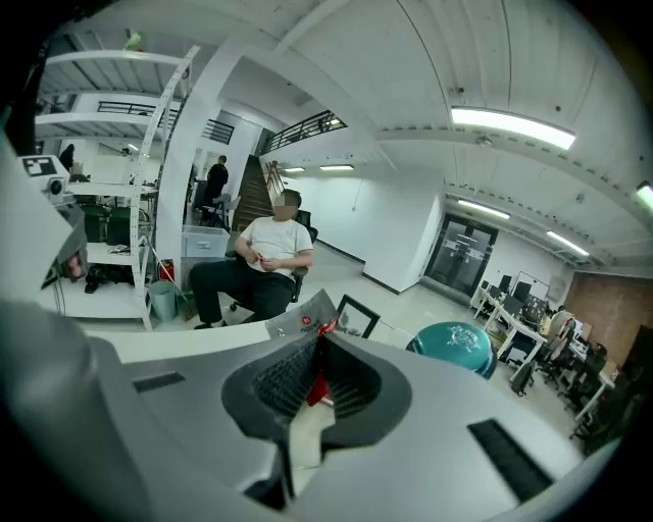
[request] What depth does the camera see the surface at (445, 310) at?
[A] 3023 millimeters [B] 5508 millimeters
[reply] [A] 3023 millimeters
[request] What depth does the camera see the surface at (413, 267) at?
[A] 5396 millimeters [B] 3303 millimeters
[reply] [B] 3303 millimeters
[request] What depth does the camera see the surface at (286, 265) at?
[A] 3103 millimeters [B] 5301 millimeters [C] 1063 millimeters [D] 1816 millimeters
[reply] [C] 1063 millimeters
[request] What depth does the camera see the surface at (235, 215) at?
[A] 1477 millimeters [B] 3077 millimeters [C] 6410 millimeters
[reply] [B] 3077 millimeters
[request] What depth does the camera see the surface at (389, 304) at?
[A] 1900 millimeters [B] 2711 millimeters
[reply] [B] 2711 millimeters
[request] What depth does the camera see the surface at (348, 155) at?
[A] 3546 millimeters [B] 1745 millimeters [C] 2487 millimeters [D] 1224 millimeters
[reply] [A] 3546 millimeters
